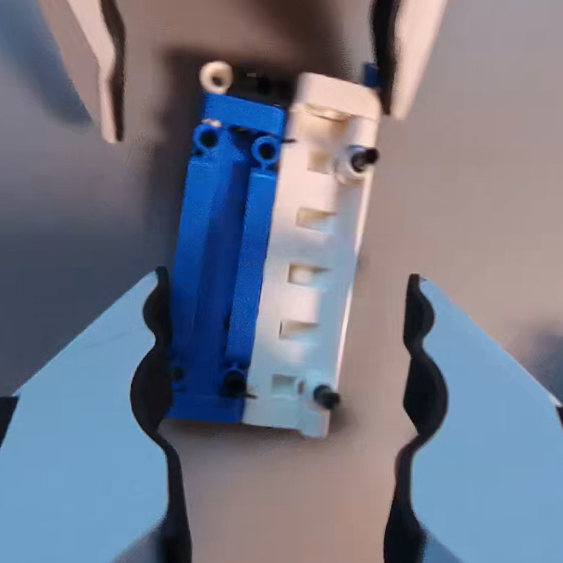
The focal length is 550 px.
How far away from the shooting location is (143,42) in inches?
6.37

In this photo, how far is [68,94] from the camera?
0.159 meters

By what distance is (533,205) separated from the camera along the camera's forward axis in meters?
0.172

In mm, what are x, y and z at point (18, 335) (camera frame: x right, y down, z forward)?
(-74, 16, 155)

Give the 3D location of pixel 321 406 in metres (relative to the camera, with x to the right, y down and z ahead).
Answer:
(0.011, 0.036, 0.150)

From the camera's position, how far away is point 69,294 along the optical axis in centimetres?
15.7

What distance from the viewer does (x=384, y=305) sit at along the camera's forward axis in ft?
0.544

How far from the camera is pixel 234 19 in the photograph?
0.540ft

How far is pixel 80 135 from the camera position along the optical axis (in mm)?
159

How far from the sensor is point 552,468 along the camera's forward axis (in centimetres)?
7.6

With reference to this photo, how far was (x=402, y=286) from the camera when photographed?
167 mm

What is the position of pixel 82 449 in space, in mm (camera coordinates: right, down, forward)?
(-30, 25, 81)
